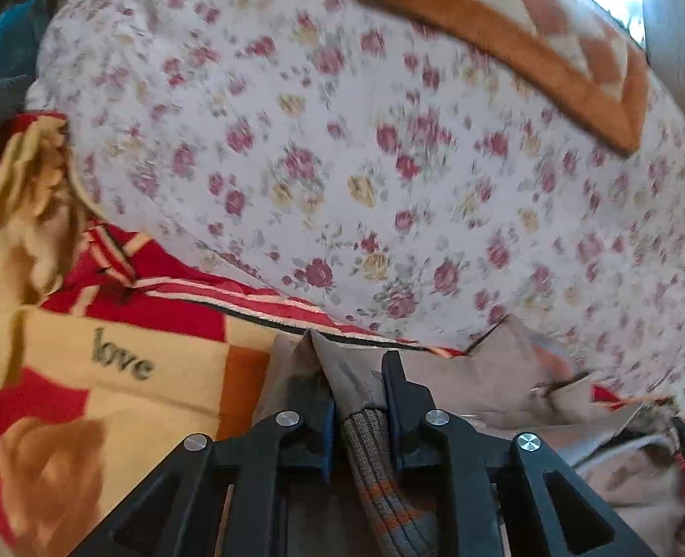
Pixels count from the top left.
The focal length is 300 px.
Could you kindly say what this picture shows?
A black two-fingered gripper is at a crumpled greyish-beige cloth, with a red, yellow and orange blanket on the left and a white floral fabric behind.
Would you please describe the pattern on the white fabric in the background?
The white fabric has a floral pattern of pink-red and pale yellow flowers.
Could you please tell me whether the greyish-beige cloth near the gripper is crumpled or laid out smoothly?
The greyish-beige cloth is crumpled.
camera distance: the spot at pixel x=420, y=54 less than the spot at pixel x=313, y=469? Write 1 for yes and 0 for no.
0
